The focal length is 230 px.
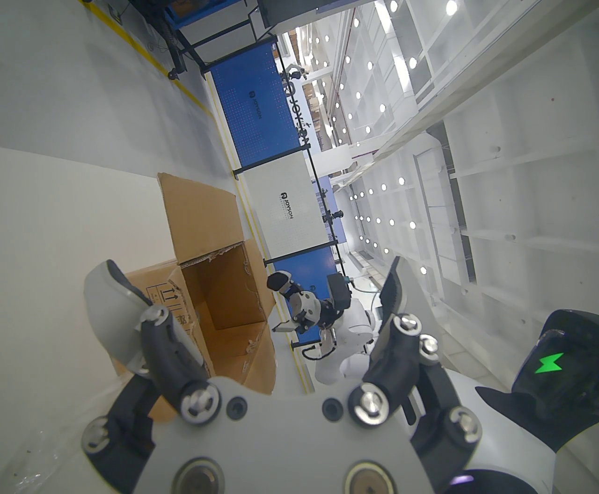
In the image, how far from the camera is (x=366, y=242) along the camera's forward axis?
7.152 m

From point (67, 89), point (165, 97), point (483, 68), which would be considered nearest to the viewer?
point (67, 89)

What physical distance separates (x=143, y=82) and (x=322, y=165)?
13.752 ft

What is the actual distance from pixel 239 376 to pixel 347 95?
305.85 inches

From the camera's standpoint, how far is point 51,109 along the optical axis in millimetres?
893

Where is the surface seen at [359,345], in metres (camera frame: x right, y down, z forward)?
(0.173, 0.223, 0.526)

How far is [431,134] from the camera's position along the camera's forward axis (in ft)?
15.484

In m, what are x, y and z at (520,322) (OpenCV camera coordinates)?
(4.493, 1.361, 3.971)

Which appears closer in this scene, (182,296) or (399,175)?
(182,296)

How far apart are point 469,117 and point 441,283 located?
147.69 inches

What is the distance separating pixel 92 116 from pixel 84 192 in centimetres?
121.4

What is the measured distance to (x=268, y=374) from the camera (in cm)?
52.4

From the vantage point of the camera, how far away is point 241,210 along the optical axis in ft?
10.299

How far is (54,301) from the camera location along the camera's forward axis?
272mm

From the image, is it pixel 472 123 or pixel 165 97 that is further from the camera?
pixel 472 123

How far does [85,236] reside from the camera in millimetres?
339

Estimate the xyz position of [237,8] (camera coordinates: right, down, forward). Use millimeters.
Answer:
(-537, -2652, 2257)

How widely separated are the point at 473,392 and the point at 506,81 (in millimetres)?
5062

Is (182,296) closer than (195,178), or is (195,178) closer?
(182,296)

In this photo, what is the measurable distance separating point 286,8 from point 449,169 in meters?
4.422

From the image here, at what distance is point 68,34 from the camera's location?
1034mm

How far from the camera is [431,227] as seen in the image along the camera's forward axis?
5467 millimetres

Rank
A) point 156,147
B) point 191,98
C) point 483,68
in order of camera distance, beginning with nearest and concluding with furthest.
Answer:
point 156,147 < point 191,98 < point 483,68
